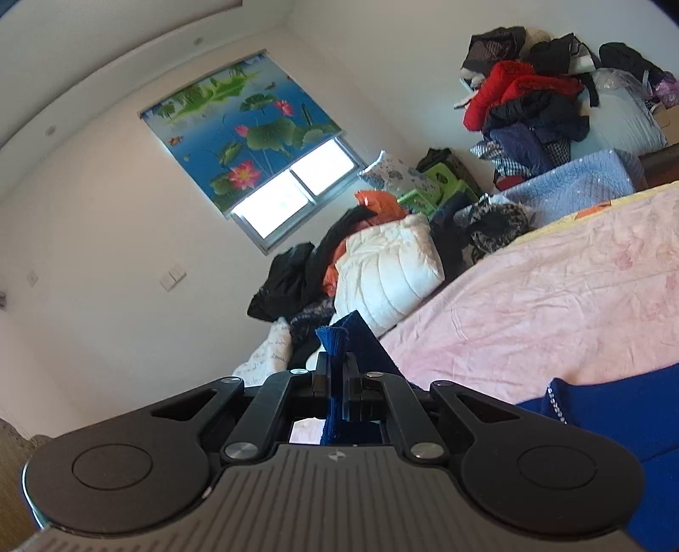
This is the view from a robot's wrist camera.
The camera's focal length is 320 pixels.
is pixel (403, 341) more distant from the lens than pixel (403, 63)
no
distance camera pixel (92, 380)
Roughly 155 centimeters.
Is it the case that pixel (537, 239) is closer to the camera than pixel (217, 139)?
yes
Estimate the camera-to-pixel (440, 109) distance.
About 211 centimeters from the camera.
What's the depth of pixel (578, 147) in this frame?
It's 108 centimeters away.
